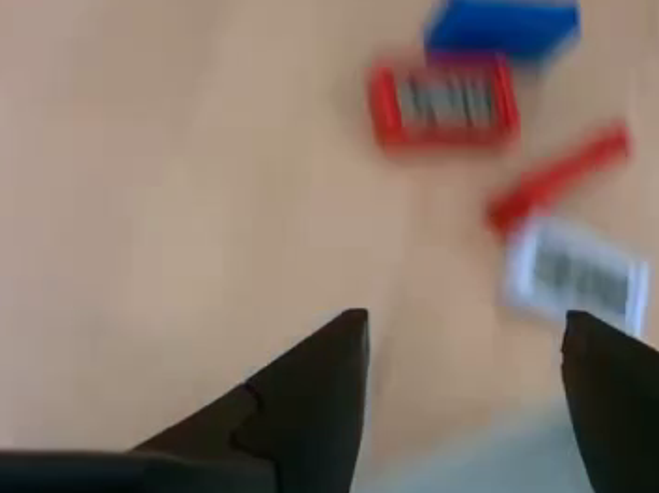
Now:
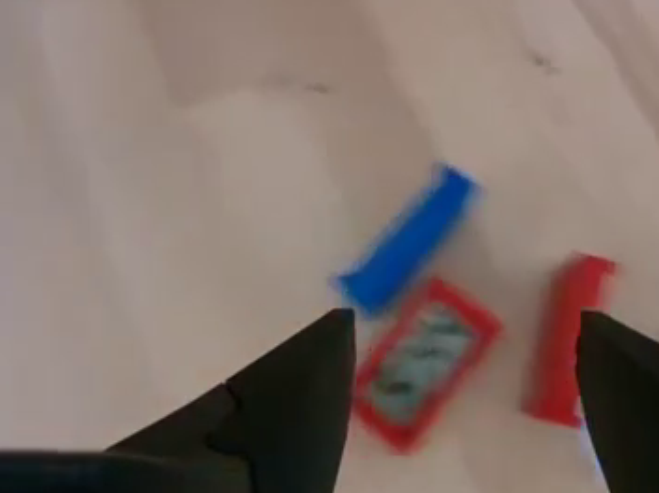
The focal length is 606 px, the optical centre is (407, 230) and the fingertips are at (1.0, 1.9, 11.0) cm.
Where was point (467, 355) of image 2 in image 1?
[479, 131]
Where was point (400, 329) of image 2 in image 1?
[454, 67]
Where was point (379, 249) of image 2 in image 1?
out of view
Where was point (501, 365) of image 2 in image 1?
[494, 161]
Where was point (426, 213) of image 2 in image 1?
[534, 16]
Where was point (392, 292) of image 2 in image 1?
[470, 39]
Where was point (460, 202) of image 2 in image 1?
[558, 36]
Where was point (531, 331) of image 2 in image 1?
[531, 160]
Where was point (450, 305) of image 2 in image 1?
[497, 86]
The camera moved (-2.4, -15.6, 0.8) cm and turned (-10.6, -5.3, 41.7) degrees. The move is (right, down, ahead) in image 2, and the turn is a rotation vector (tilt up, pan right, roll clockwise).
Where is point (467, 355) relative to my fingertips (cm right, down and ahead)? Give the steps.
In image 1: (479, 131)
Lens distortion: small
Without the rotation = (479, 131) rotated by (10.6, 5.3, -41.7) degrees = (406, -26)
Parallax in y = -26 - 355 = -381 px
Pixels from centre = -26 - 230 = -256 px
Depth = (focal length × move down - pixels from centre × move ahead) / parallax = (606 × (-15.6) - (-256) × 0.8) / (-381) = (-9453.6 - (-204.8)) / (-381) = -9248.8 / (-381) = 24.3 cm
Right of the camera = (x - centre x) × depth / focal length = (467 - 407) × 24.3 / 606 = 2.4 cm
Down from the camera = (y - centre y) × depth / focal length = (355 - 230) × 24.3 / 606 = 5.0 cm
Offset = (right, down, depth) - fingertips = (2.4, 5.0, 24.3) - (1.0, 1.9, 11.0) = (1.4, 3.1, 13.3) cm
If I closed now, would that point be between the fingertips? no
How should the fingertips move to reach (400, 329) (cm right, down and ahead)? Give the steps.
In image 1: (454, 67)
Lens distortion: small
Without the rotation = (454, 67) rotated by (10.6, 5.3, -41.7) degrees = (340, -61)
Parallax in y = -61 - 329 = -390 px
Pixels from centre = -61 - 230 = -291 px
Depth = (focal length × move down - pixels from centre × move ahead) / parallax = (606 × (-15.6) - (-291) × 0.8) / (-390) = (-9453.6 - (-232.8)) / (-390) = -9220.8 / (-390) = 23.6 cm
Right of the camera = (x - centre x) × depth / focal length = (400 - 407) × 23.6 / 606 = -0.3 cm
Down from the camera = (y - centre y) × depth / focal length = (329 - 230) × 23.6 / 606 = 3.9 cm
Offset = (right, down, depth) - fingertips = (-0.3, 3.9, 23.6) - (1.0, 1.9, 11.0) = (-1.3, 2.0, 12.6) cm
If I closed now, would that point be between the fingertips? no
